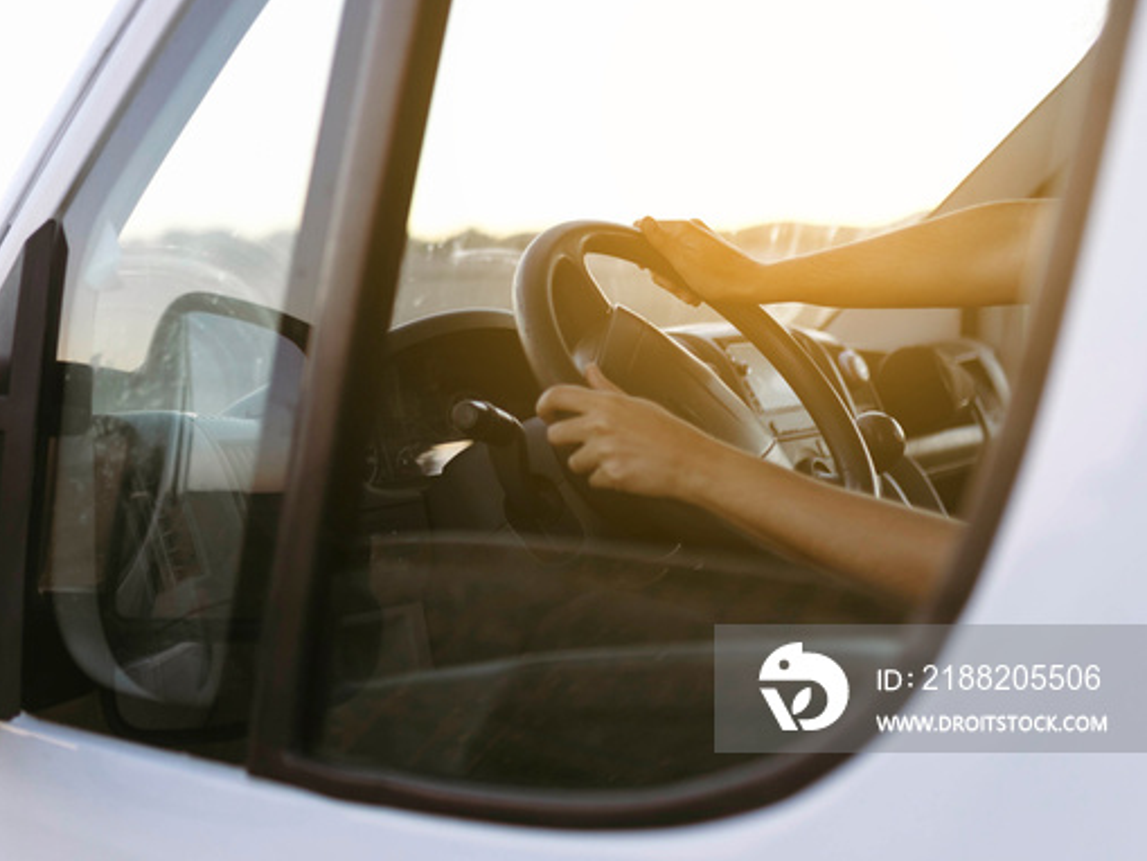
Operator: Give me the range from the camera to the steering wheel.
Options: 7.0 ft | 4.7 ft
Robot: 7.0 ft
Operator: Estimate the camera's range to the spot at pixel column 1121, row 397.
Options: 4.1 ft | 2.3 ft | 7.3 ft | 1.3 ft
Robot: 4.1 ft
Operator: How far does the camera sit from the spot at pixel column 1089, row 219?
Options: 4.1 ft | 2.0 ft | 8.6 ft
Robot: 4.1 ft
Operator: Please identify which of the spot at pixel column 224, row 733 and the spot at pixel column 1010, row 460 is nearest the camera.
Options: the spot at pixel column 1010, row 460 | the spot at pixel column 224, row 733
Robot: the spot at pixel column 1010, row 460
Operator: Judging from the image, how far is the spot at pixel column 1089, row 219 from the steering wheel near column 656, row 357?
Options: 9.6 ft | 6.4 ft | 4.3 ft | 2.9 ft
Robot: 2.9 ft
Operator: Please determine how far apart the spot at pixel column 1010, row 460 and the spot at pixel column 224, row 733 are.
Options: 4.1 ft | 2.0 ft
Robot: 2.0 ft
